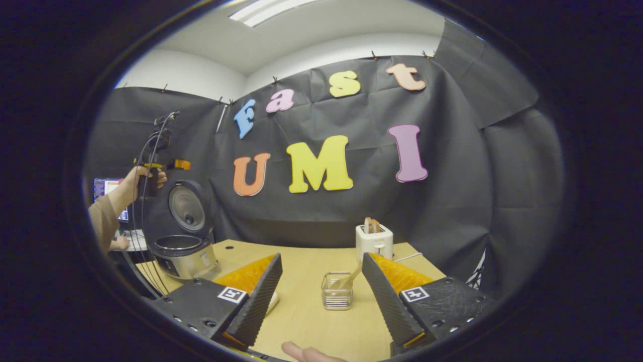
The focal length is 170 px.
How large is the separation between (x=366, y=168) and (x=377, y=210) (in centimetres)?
24.2

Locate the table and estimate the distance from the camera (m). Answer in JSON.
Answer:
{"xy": [301, 311], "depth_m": 0.329}

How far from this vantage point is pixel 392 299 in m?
0.071

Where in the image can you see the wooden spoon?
(351,276)

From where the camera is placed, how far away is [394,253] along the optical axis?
673 millimetres

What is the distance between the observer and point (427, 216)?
0.678m

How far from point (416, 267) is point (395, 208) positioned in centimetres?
33.9

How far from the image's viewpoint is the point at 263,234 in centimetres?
99.0

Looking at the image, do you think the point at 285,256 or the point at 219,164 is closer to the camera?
the point at 285,256

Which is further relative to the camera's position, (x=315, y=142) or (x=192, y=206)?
(x=315, y=142)

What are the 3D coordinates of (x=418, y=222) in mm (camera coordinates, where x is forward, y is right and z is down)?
(704, 493, 149)

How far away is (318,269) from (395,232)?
429 millimetres

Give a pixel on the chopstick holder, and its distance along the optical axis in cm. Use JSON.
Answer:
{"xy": [337, 290], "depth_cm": 33.3}

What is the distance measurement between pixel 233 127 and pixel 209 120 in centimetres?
26.3

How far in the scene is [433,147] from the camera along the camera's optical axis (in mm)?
638

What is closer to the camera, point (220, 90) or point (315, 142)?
point (315, 142)

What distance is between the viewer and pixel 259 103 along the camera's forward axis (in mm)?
1067

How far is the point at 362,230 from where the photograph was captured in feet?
2.326

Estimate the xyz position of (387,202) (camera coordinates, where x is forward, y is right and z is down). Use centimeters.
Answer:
(75.1, 32.9, 3.5)

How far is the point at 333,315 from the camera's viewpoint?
11.95 inches
